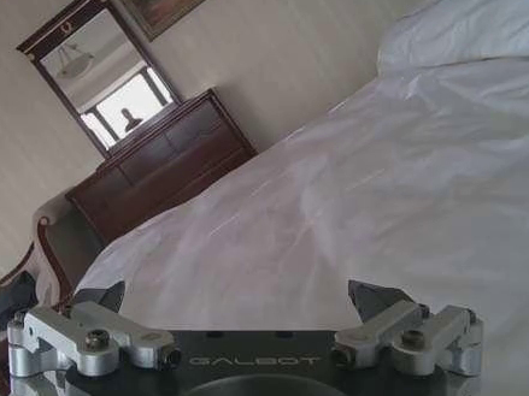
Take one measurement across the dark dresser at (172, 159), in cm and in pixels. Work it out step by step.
Physical span ≈ 111.8 cm
Opposite edges: (87, 217), (231, 119)
Span in the image = √((231 − 87)² + (217 − 119)²) = 174 px
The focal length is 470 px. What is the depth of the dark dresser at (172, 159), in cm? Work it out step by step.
Distance = focal length × physical span / span in the image = 470 × 111.8 / 174 = 302.0 cm
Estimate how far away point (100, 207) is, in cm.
302.6
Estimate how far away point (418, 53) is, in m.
1.147
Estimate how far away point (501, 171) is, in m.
0.472
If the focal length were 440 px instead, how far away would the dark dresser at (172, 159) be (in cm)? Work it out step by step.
Distance = focal length × physical span / span in the image = 440 × 111.8 / 174 = 282.7 cm
